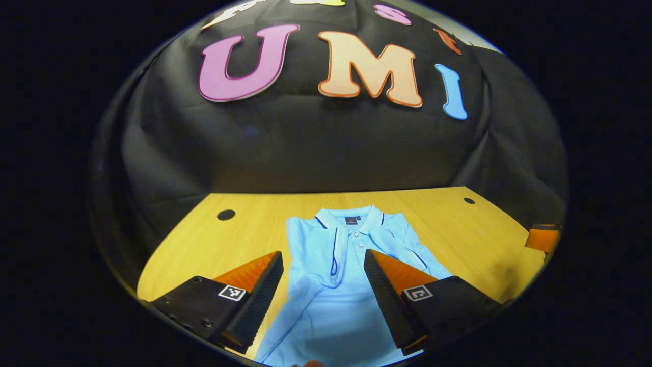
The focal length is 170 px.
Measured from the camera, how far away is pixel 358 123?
1.278ft

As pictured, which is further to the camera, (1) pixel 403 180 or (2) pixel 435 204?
(1) pixel 403 180

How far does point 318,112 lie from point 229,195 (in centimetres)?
38.6

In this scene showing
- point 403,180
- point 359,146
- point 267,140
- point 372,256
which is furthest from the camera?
point 403,180

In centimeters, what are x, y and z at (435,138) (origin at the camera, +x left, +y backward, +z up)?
(-36.7, -43.3, 18.3)

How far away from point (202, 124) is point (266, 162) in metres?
0.24

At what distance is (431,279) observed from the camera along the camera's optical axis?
0.07 meters

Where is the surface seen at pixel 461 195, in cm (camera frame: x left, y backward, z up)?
(-52.4, -46.7, -3.9)

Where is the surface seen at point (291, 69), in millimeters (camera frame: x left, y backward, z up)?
(85, -297, 331)

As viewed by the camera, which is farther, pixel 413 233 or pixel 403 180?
pixel 403 180

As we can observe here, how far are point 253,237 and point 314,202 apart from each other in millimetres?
198

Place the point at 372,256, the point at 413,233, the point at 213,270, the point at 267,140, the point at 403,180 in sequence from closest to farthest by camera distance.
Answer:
the point at 372,256 < the point at 213,270 < the point at 413,233 < the point at 267,140 < the point at 403,180

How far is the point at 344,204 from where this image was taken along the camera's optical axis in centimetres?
43.7

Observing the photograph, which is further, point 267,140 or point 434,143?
point 434,143

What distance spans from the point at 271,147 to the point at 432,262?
1.499ft

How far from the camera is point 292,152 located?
1.338ft

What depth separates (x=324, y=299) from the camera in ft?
0.58

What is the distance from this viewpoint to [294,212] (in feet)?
1.29

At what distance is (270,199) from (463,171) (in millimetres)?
777

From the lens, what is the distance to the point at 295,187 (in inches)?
18.32

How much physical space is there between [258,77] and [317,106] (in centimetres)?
18.0

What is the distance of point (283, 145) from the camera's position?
1.299 ft

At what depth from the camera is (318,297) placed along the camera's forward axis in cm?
17.7
